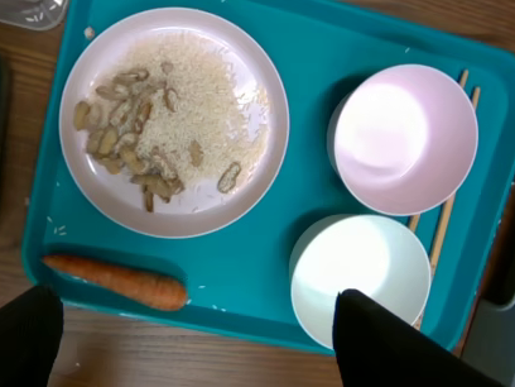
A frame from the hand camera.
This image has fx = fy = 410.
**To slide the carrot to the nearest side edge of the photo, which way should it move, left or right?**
left

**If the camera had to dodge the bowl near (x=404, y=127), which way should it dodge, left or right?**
left

